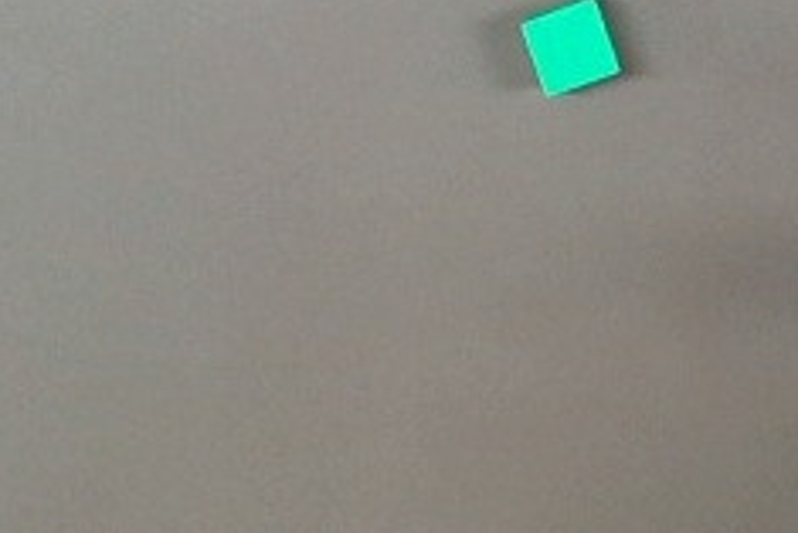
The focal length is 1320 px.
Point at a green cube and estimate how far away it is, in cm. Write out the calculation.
Pixel: (568, 42)
Edges: (558, 9), (584, 86)
Apparent size = sqrt((584 - 558)^2 + (86 - 9)^2) = 81 px
True size ≈ 3.7 cm
Distance = focal length * true size / apparent size = 1320 * 3.7 / 81 = 60.3 cm
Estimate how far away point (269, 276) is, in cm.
64.9
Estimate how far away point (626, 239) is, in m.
0.630
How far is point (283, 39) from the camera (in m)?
0.623
